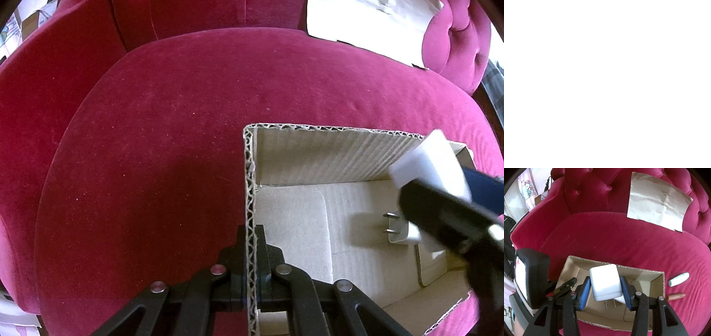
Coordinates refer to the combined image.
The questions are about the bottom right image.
Out of the surface at <649, 275> and the box at <662, 281>, which one is the farther away?
the surface at <649, 275>

Tell me how far into the scene the charger at <605, 281> sits, measured from the camera.
10.5 cm

At what distance from the camera does the surface at <540, 249> appear?
30.0 cm

Is the camera more than 30 cm away from the surface at <629, 276>? Write 1 for yes and 0 for no.
0

Report the point-to-point distance between the surface at <649, 275> and the box at <662, 281>.
3.4 cm

The surface at <587, 217> from the surface at <629, 276>, distance?
33.6 cm

Estimate the camera's range to the surface at <600, 197>.
32.2 cm

